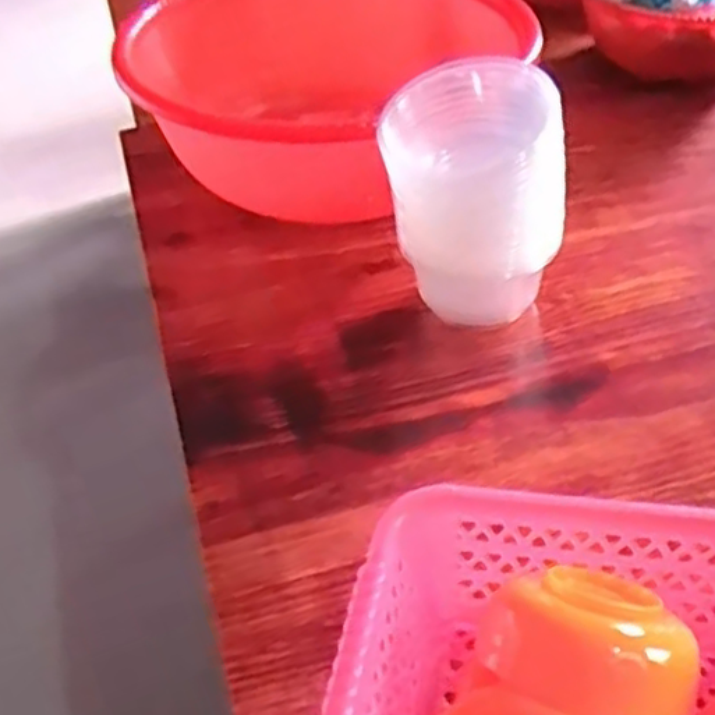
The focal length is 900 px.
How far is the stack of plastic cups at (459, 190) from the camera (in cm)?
63.1
